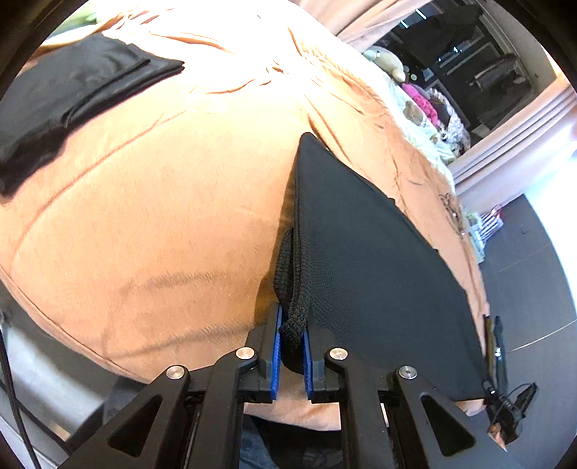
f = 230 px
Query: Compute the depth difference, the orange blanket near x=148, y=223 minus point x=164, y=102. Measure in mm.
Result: That's about -61 millimeters.
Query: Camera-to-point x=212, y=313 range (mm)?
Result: 141 millimeters.
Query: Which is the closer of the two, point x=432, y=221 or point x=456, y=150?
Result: Point x=432, y=221 is in front.
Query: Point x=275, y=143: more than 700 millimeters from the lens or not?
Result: no
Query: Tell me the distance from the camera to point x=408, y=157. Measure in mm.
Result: 796 millimeters.
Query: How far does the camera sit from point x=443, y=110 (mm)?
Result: 1326 millimeters from the camera.
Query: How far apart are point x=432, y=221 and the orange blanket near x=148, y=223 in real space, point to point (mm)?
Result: roughly 719 millimeters
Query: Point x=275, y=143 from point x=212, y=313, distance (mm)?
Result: Around 226 millimeters, point to point.
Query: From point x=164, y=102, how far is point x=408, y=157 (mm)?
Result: Around 881 millimeters, point to point.
